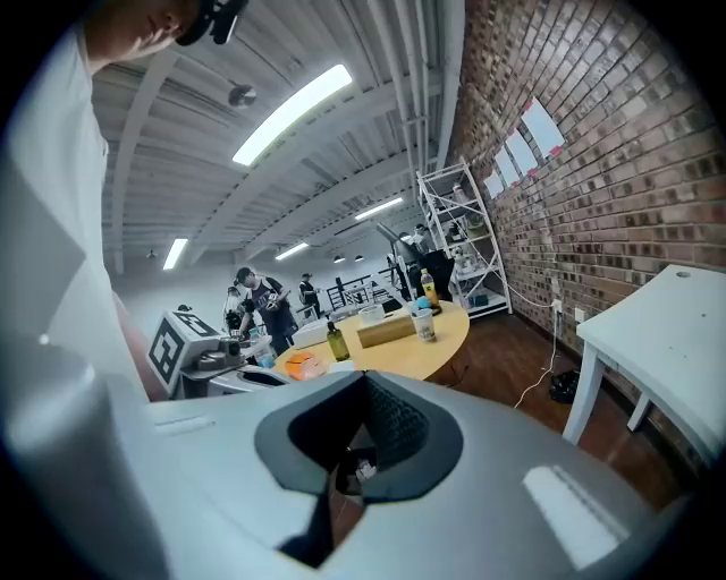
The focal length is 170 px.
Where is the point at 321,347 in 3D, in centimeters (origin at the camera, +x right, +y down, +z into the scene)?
(-22.2, 30.4, 83.3)

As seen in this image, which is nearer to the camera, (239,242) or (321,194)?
(321,194)

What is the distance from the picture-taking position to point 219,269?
3726 mm

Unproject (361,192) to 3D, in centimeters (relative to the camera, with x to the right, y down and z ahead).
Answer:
(-7.8, -195.7, 322.8)

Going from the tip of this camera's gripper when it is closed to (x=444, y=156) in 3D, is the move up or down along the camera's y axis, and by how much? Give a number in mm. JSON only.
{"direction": "up", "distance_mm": 2206}

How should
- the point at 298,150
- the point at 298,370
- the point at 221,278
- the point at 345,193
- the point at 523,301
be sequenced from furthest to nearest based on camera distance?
the point at 221,278
the point at 345,193
the point at 298,150
the point at 523,301
the point at 298,370

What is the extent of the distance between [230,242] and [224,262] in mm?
612

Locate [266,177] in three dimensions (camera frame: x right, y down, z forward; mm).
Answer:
(-1461, -1633, 2062)

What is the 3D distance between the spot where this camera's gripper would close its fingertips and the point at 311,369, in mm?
528

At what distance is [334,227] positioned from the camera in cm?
445.0

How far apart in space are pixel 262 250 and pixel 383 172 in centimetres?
396.3

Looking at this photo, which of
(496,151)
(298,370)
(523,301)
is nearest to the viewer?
(298,370)

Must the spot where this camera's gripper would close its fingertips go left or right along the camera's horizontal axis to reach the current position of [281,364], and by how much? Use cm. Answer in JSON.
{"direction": "left", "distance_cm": 39.3}

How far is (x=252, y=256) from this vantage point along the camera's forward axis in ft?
14.331

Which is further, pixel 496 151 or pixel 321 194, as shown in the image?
pixel 321 194

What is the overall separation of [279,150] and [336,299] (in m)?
3.547

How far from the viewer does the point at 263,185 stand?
7.101 ft

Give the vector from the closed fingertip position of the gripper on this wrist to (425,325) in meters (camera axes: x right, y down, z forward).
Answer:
(0.213, 0.076, 0.450)

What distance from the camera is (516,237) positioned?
1.266 metres

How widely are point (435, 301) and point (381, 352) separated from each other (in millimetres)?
463

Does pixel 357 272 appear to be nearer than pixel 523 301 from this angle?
No

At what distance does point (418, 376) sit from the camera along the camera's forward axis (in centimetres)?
39.5

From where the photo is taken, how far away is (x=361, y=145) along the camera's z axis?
7.636 ft

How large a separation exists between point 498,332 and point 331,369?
188.5 cm

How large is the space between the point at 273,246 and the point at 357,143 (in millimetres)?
3735

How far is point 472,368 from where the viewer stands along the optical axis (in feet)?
4.056

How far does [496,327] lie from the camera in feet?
5.407
